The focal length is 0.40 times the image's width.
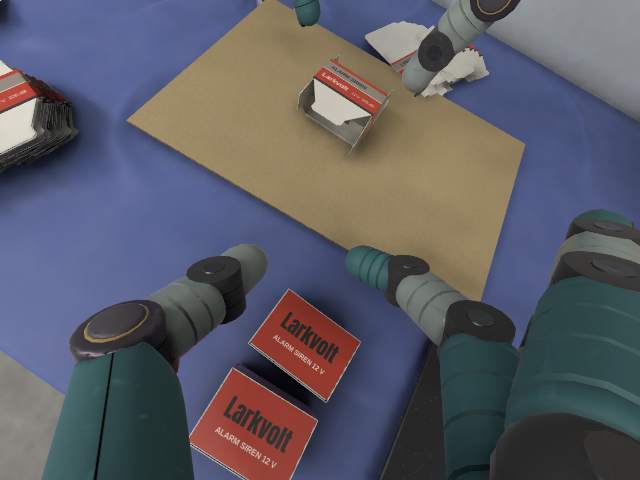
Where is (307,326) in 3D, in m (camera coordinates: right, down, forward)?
(-0.012, 0.082, 0.258)

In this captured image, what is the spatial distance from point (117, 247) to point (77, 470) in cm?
28.4

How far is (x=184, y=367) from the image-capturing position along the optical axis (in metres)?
0.27

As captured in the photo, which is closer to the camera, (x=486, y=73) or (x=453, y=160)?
(x=453, y=160)

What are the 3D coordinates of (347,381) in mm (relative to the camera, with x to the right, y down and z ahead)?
(30, 152, 291)

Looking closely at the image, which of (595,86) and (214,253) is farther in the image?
(595,86)

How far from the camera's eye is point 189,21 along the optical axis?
423mm

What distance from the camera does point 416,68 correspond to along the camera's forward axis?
259 millimetres

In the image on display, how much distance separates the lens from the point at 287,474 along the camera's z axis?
21.7cm

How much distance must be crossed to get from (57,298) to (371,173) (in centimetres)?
38.3

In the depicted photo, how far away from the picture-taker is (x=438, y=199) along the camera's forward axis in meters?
0.39

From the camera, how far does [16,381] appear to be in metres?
0.82

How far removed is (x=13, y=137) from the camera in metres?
0.27

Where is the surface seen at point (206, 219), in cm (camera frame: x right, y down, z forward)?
(-13.6, -2.5, 32.5)

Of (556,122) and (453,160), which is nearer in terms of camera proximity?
(453,160)

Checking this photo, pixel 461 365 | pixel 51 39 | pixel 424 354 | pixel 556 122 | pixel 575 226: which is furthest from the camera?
pixel 556 122

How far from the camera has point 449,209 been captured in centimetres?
38.3

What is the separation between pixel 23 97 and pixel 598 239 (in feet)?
1.60

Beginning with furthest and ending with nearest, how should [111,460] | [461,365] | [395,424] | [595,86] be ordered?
1. [595,86]
2. [395,424]
3. [461,365]
4. [111,460]

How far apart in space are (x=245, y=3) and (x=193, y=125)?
281 mm

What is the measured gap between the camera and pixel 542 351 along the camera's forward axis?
6.8 cm

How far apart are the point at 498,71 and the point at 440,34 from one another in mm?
413

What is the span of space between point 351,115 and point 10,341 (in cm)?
41.5
